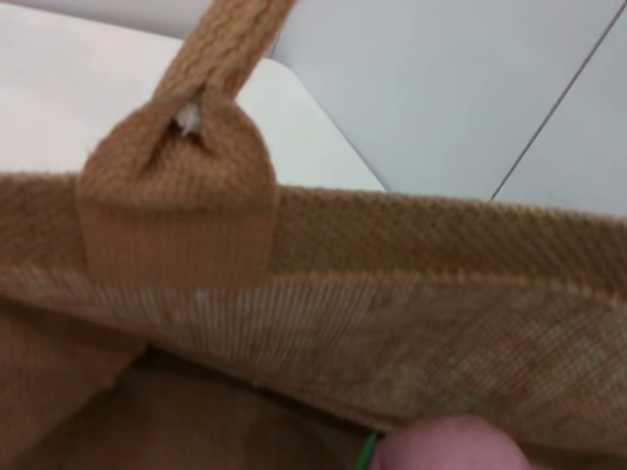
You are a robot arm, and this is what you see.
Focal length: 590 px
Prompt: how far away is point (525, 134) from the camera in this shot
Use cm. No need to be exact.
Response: Roughly 45 cm.

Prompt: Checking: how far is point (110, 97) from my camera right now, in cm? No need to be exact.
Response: Roughly 50 cm.

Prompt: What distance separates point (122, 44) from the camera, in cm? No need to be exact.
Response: Roughly 60 cm.

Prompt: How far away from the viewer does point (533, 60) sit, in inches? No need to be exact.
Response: Roughly 18 in.

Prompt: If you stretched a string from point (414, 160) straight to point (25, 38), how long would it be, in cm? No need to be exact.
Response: Roughly 36 cm.

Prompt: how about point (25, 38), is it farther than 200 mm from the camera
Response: Yes.

